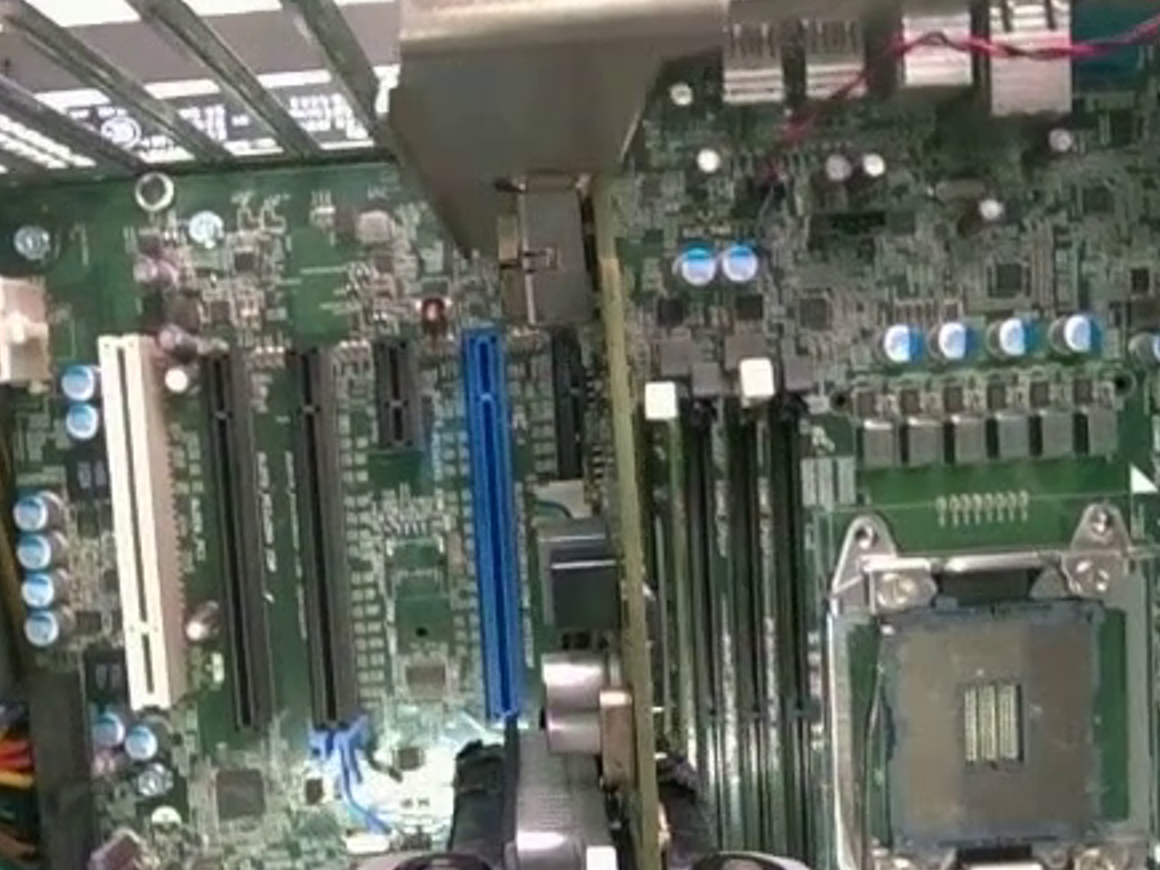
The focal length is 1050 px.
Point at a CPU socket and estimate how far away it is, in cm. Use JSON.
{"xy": [985, 716], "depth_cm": 24.9}
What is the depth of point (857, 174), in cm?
23.8
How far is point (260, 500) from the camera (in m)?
0.25
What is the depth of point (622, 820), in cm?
12.3
